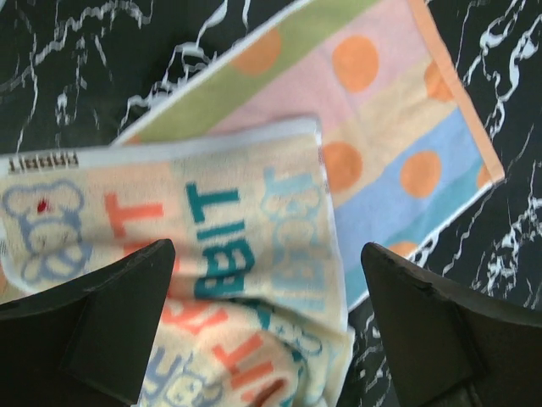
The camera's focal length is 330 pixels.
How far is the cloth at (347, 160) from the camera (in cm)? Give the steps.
Actual size ≈ 24.8 cm
Endpoints: (244, 41), (420, 244)
Apparent size = √((420 − 244)² + (244 − 41)²) = 269 px
Depth = focal length × actual size ÷ apparent size = 330 × 24.8 ÷ 269 = 30.4 cm
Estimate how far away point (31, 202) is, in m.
0.231
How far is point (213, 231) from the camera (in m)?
0.268
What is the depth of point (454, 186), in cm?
32.7
